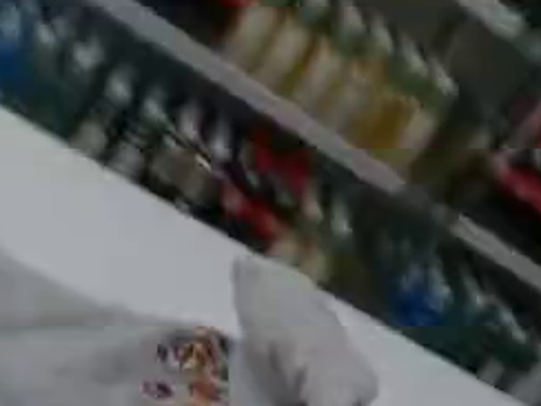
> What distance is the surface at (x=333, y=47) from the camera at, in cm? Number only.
135.1
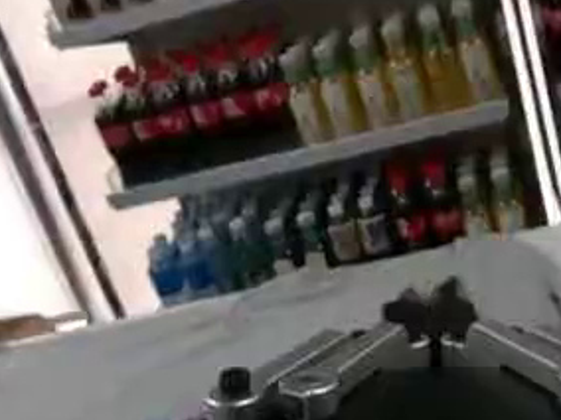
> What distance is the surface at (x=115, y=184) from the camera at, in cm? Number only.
156.8
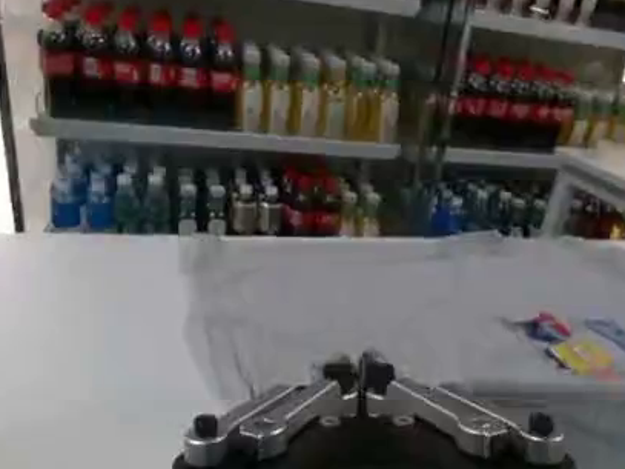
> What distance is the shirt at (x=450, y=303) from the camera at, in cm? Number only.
47.6
